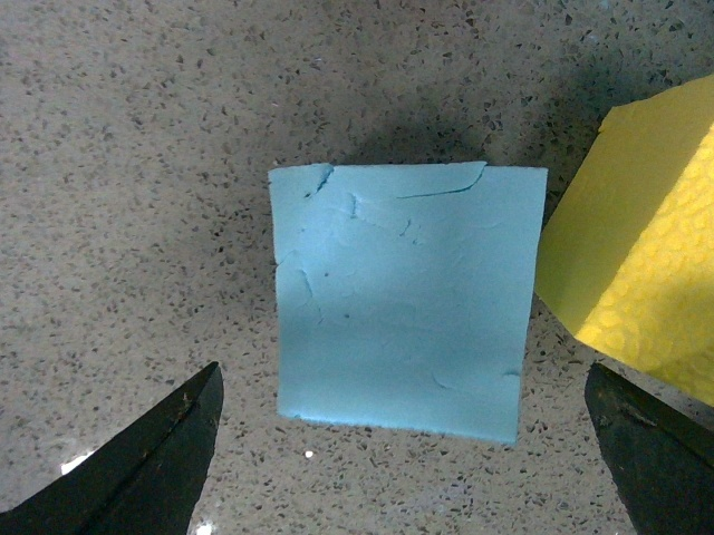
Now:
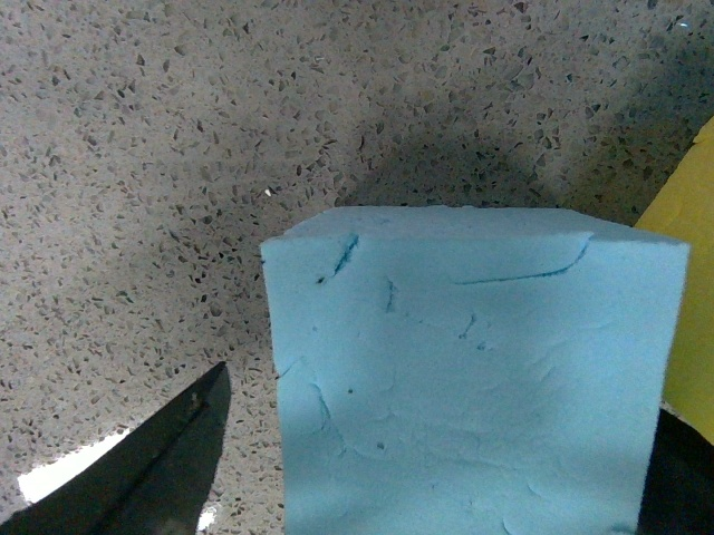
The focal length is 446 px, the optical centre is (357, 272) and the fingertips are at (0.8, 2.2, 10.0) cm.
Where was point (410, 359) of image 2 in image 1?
[367, 251]
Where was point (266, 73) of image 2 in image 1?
[276, 69]
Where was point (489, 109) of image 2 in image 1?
[447, 99]
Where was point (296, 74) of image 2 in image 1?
[299, 71]
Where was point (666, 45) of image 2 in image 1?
[580, 52]
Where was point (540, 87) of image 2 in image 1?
[486, 82]
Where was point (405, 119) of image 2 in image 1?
[383, 106]
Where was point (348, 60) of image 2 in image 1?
[339, 61]
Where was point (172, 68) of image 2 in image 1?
[204, 65]
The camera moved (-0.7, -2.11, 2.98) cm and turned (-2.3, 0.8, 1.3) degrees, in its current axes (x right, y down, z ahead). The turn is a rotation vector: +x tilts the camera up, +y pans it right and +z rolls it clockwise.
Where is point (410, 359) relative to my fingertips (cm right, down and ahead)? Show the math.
In image 1: (367, 251)
Lens distortion: small
Corrected for the turn = (367, 251) rotated by (2.3, -0.8, -1.3) degrees = (360, 233)
Parallax in y = 233 - 359 = -126 px
Pixels from centre = 233 - 272 = -39 px
Depth = (focal length * move down - pixels from centre * move ahead) / parallax = (446 * (-2.11) - (-39) * 2.98) / (-126) = (-941.06 - (-116.22)) / (-126) = -824.84 / (-126) = 6.5 cm
Right of the camera = (x - centre x) * depth / focal length = (410 - 357) * 6.5 / 446 = 0.8 cm
Down from the camera = (y - centre y) * depth / focal length = (359 - 272) * 6.5 / 446 = 1.3 cm
From the fingertips = (right, down, depth) - fingertips = (0.8, 1.3, 6.5) - (0.8, 2.2, 10.0) = (0.0, -0.9, -3.5) cm
Is that point where the fingertips would close? no
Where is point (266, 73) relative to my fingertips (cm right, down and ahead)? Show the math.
In image 1: (276, 69)
Lens distortion: small
Corrected for the turn = (276, 69) rotated by (2.3, -0.8, -1.3) degrees = (263, 48)
Parallax in y = 48 - 73 = -25 px
Pixels from centre = 48 - 272 = -224 px
Depth = (focal length * move down - pixels from centre * move ahead) / parallax = (446 * (-2.11) - (-224) * 2.98) / (-25) = (-941.06 - (-667.52)) / (-25) = -273.54 / (-25) = 10.9 cm
Right of the camera = (x - centre x) * depth / focal length = (266 - 357) * 10.9 / 446 = -2.2 cm
Down from the camera = (y - centre y) * depth / focal length = (73 - 272) * 10.9 / 446 = -4.9 cm
From the fingertips = (right, down, depth) - fingertips = (-2.2, -4.9, 10.9) - (0.8, 2.2, 10.0) = (-3.0, -7.1, 0.9) cm
Is that point where the fingertips would close? no
